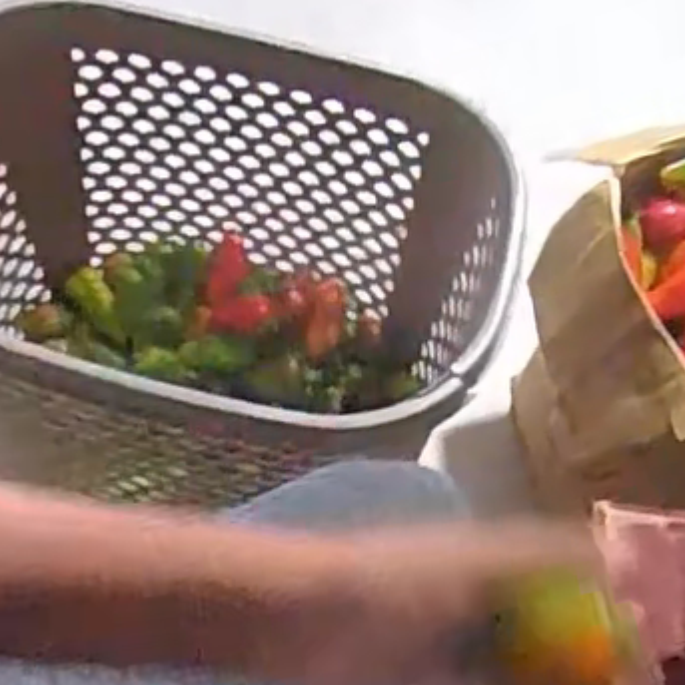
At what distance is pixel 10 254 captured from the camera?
1014mm

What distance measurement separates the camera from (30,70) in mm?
935

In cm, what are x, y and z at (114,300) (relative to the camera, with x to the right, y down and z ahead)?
(-20.7, -3.9, 104.7)

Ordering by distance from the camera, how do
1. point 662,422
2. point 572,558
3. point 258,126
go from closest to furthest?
point 572,558 < point 662,422 < point 258,126

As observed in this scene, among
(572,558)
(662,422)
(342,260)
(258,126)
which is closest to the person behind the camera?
(572,558)

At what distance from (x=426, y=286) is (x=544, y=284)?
0.358ft

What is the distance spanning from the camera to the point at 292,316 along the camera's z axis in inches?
39.80

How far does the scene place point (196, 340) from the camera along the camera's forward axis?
1.029m

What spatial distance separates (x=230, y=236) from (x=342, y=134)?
0.184 metres

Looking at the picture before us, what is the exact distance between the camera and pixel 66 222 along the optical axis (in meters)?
1.074

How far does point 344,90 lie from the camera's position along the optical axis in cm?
88.9

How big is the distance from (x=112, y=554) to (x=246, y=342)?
642mm

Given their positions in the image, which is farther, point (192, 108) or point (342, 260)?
point (342, 260)

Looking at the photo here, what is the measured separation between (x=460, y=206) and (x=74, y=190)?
355 millimetres

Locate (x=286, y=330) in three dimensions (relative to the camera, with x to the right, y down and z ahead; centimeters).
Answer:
(-5.0, -1.1, 101.8)

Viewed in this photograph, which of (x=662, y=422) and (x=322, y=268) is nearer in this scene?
(x=662, y=422)

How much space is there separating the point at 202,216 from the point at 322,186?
129 mm

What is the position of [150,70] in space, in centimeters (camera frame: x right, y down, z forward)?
(-15.4, -21.9, 92.0)

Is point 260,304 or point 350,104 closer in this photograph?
point 350,104

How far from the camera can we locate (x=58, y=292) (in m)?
1.116

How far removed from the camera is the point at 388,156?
0.933 m

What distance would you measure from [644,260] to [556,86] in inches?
45.51

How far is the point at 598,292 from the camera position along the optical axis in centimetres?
90.9
